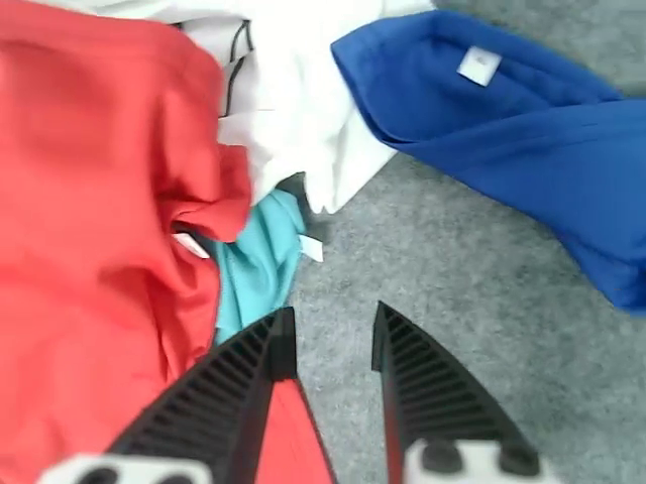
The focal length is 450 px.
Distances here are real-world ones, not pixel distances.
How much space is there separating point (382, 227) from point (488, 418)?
0.158 m

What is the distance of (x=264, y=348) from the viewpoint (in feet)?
0.368

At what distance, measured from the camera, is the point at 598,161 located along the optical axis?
207 millimetres

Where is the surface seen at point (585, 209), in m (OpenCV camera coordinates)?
(0.122, -0.016, 0.212)

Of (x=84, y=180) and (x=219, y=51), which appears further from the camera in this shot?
(x=219, y=51)

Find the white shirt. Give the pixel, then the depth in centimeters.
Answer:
[293, 111], 21.5 centimeters

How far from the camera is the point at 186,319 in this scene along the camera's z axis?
22.3 centimetres

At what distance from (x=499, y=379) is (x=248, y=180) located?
0.561 feet

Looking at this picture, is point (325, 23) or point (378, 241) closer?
point (325, 23)

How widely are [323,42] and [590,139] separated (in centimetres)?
12.8

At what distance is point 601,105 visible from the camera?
0.199 meters

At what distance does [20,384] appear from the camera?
22.4 centimetres

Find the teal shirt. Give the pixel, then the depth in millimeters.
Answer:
[258, 262], 224 millimeters

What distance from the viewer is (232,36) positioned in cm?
20.9

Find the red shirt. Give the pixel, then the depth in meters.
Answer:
(91,201), 0.162 meters

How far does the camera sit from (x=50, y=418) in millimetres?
231

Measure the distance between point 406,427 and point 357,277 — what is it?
0.518ft

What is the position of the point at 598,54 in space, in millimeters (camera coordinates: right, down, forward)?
(132, -91, 219)

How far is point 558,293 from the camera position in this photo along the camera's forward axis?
24.0cm

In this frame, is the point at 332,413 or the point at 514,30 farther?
the point at 332,413
